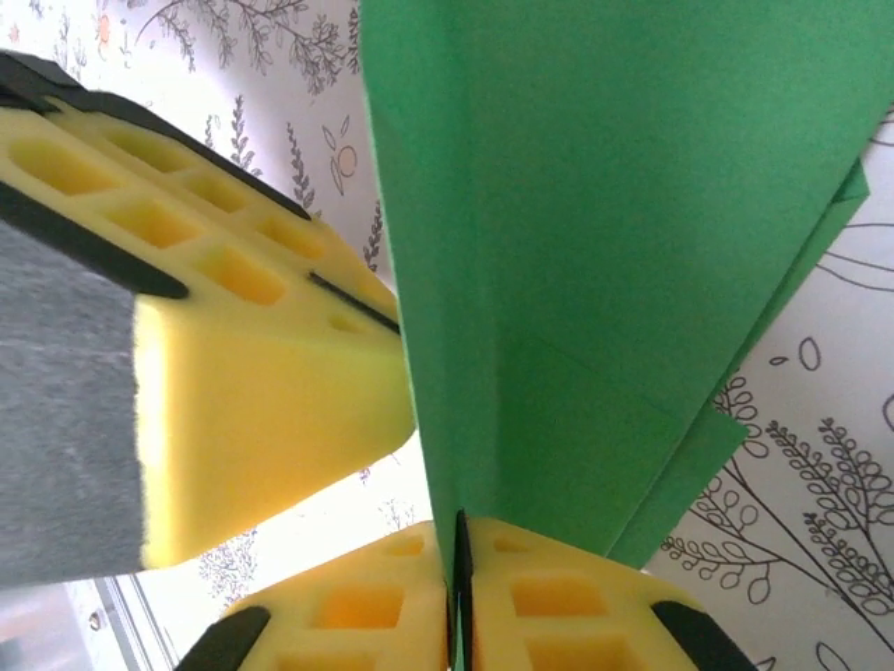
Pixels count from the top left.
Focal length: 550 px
The distance from the camera to the green sheet at <609, 175> is 87 mm.
Measured left/right from the fingertips, the green sheet at <609, 175> sits 24 mm to the right.
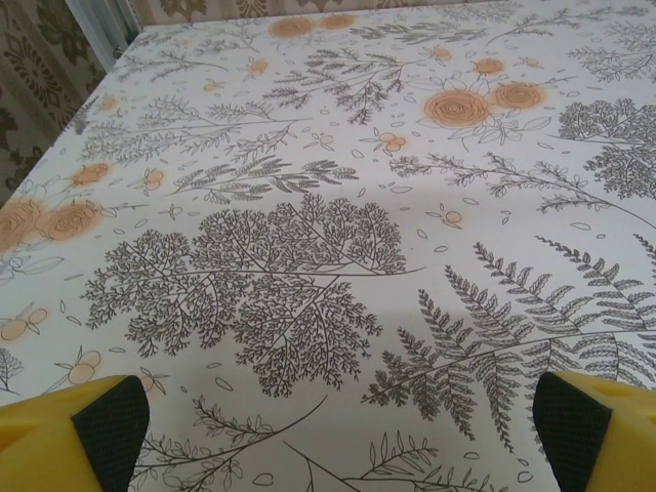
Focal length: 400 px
The distance from the camera to the sheet at <340, 228> is 204 mm.
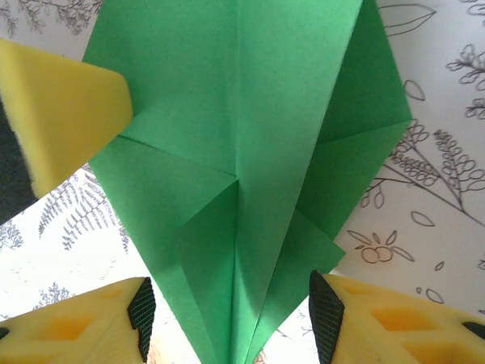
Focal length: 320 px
The distance from the camera to the green sheet at <272, 112> is 86 mm.
